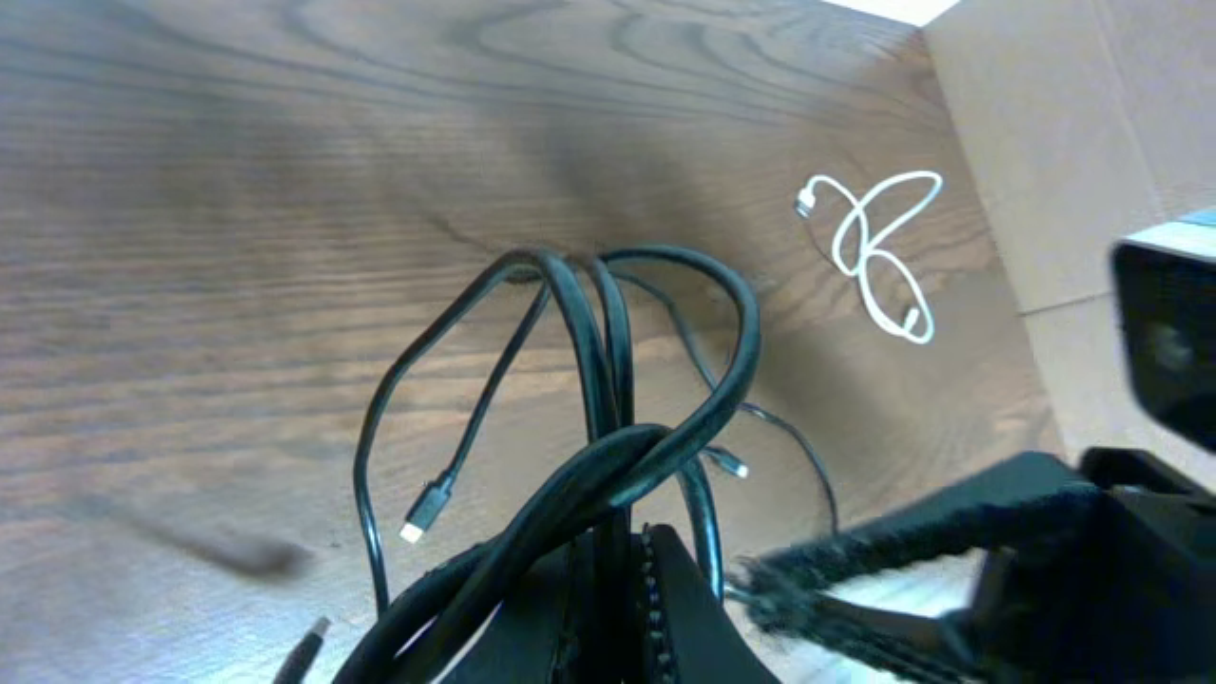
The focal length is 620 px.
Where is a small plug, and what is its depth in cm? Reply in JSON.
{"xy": [437, 493], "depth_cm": 32.8}
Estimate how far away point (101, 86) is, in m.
0.29
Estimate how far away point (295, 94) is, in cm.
33.5
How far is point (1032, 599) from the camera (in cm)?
14.2
